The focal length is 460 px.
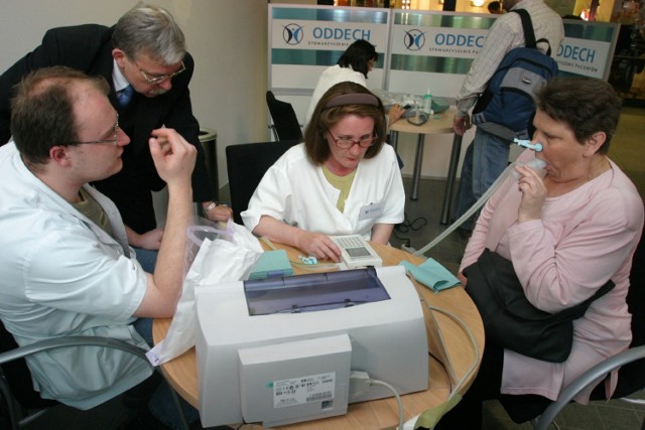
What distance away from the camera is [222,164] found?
404 cm

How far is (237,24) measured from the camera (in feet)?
13.1

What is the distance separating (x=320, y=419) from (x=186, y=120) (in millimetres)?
1511

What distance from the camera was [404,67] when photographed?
4047 millimetres

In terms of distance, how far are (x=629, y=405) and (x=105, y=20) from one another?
308 centimetres

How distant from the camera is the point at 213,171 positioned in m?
3.28

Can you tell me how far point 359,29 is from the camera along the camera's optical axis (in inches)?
155

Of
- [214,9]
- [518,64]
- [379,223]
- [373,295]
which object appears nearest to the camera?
[373,295]

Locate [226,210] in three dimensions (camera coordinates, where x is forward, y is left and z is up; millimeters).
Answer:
(1972, 414, 17)

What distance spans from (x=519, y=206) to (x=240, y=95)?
3.34 meters

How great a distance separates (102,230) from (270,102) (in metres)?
1.95

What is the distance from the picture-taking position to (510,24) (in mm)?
2658

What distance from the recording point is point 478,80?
2.87 meters

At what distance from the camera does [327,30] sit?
13.0ft

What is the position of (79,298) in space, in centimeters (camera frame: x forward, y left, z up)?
(104, 55, -19)

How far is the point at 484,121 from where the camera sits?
2.90 meters

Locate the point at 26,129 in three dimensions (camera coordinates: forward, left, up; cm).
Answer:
(104, 67, 19)

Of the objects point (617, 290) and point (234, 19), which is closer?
point (617, 290)

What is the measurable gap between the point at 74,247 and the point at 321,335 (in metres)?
0.63

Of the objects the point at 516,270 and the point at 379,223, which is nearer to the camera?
the point at 516,270

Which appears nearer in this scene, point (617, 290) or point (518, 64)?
point (617, 290)

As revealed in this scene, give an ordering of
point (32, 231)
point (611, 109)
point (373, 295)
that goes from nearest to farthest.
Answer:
1. point (373, 295)
2. point (32, 231)
3. point (611, 109)

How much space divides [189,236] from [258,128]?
3.89m
